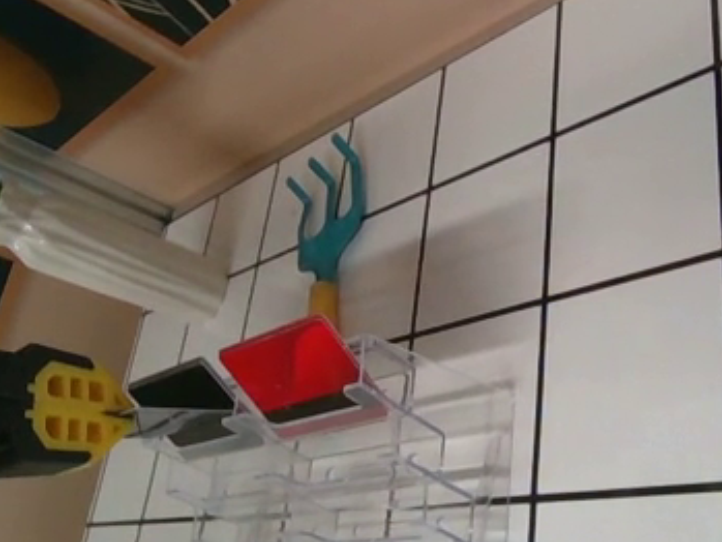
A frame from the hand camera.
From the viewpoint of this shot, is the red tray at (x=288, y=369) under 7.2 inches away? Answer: no
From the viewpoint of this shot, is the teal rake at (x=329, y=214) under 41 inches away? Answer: yes
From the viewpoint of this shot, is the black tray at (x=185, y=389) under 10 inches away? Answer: no
